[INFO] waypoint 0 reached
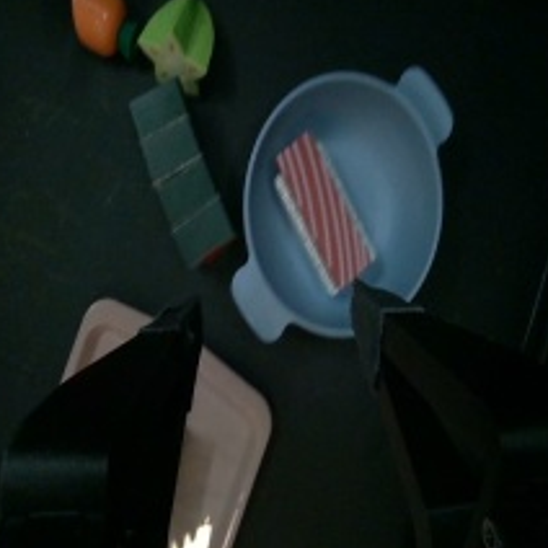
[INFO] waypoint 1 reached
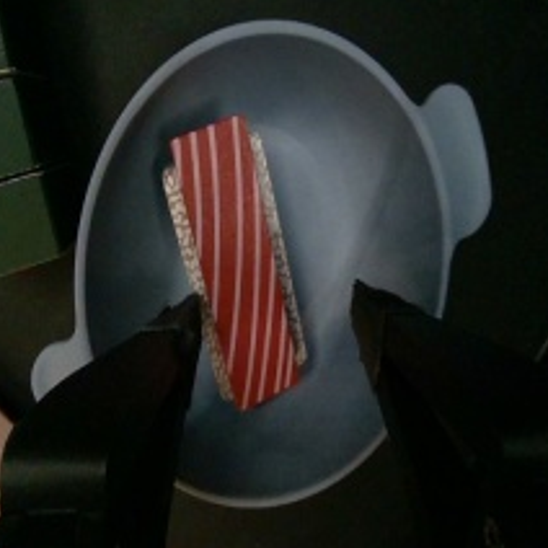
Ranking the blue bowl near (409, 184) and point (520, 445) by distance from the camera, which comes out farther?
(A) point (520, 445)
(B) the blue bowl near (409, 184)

B

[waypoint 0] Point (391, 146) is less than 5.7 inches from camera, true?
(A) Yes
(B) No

B

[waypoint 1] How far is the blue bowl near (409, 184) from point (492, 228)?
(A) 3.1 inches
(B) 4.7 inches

A

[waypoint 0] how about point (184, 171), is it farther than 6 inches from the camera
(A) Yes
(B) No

A

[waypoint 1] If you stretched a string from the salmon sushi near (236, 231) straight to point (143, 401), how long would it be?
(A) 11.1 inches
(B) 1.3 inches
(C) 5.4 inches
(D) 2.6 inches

D

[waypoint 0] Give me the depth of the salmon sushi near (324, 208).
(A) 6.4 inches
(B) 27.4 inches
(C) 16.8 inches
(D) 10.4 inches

D

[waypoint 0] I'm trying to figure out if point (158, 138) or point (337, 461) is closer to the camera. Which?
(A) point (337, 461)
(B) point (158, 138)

B

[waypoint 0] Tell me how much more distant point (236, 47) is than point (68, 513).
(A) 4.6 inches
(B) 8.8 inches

B

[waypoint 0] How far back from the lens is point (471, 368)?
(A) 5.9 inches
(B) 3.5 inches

B

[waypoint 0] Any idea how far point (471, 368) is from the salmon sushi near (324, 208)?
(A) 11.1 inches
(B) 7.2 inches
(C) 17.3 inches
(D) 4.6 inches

B

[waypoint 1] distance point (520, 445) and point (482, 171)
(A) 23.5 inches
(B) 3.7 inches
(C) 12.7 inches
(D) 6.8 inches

B

